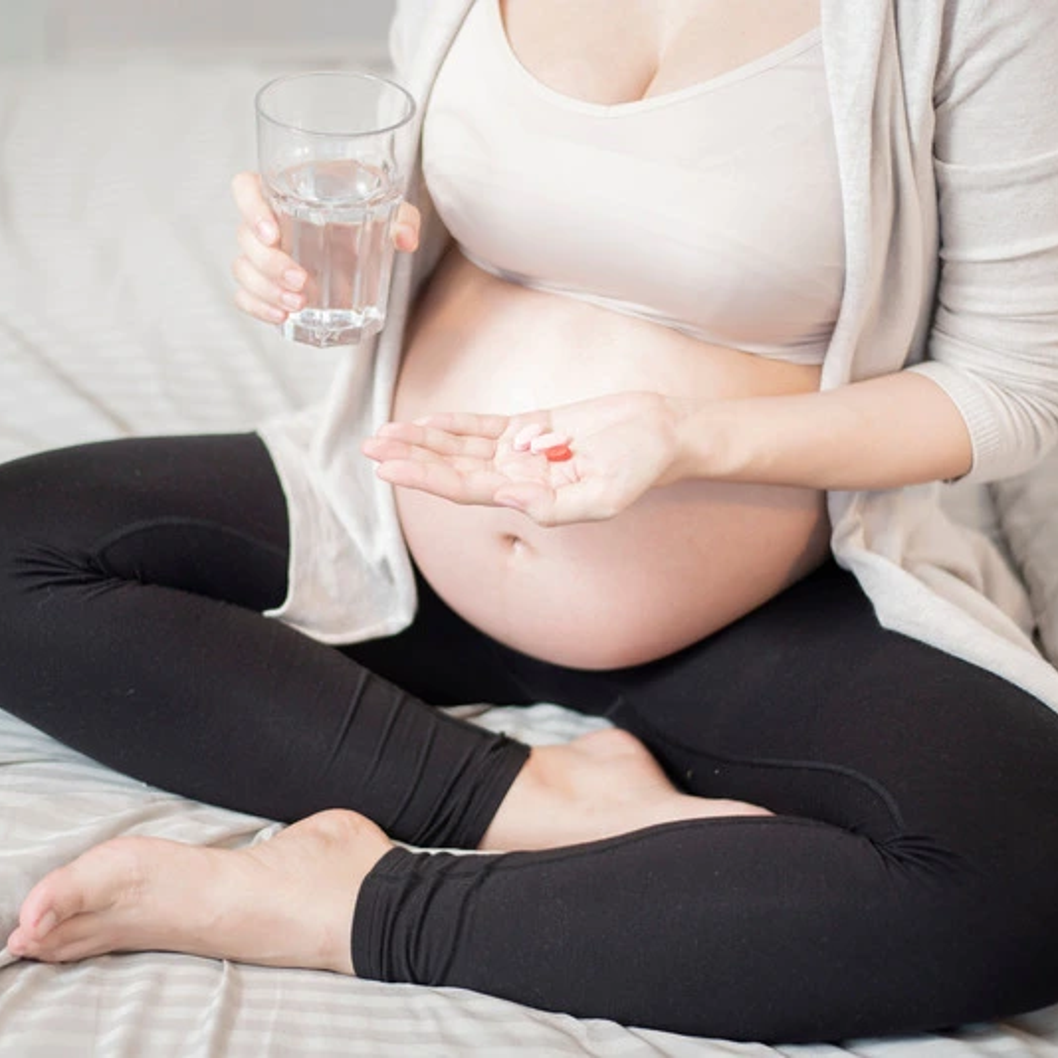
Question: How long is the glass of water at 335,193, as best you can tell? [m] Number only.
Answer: 0.143

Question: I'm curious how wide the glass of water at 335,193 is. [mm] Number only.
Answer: 71

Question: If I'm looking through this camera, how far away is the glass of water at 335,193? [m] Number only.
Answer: 1.195

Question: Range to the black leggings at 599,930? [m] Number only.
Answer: 1.180

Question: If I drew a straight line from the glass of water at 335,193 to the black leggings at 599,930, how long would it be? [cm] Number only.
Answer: 40.2

